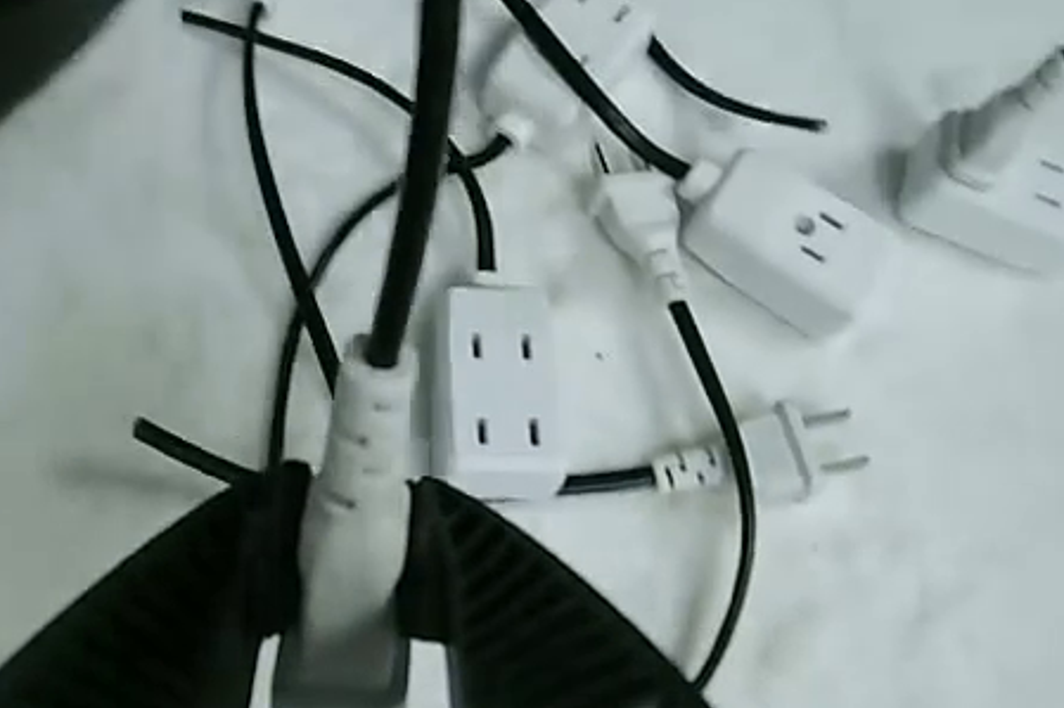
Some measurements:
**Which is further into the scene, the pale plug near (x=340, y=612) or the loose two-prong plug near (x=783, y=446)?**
The loose two-prong plug

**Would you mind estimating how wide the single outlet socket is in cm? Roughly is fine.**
5 cm

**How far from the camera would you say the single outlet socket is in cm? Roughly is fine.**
27 cm

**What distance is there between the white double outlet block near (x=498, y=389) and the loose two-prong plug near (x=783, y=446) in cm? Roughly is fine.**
7 cm

